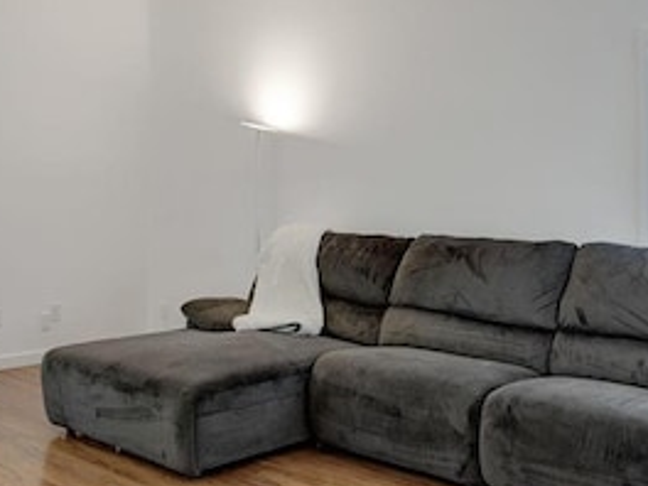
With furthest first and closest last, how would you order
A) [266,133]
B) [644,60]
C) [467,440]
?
[266,133]
[644,60]
[467,440]

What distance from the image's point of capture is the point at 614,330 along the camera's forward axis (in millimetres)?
3875

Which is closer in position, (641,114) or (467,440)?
(467,440)

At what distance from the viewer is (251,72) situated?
220 inches

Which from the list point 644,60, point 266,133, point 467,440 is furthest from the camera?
point 266,133

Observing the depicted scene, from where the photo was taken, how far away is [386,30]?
16.6 feet

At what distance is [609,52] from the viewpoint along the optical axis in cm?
436

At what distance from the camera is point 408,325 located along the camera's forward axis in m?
4.39

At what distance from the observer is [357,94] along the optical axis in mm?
5190

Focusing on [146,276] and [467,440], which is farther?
[146,276]

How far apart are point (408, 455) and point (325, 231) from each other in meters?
1.60

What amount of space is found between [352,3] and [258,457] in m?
2.72

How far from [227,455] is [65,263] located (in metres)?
2.58

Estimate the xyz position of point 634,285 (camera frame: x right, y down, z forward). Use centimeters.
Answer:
(127, 17, 385)

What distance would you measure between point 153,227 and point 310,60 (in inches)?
68.3

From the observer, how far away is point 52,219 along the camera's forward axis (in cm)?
566

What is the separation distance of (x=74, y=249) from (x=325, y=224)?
177cm

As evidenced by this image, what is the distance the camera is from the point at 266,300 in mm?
4792

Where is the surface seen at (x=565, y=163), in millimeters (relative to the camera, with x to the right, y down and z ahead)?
(1177, -401, 4509)

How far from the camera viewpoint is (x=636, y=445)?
3.16 metres

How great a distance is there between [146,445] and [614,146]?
2606 mm

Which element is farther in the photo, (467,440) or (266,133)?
(266,133)

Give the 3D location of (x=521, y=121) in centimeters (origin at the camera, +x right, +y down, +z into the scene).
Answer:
(100, -63, 464)
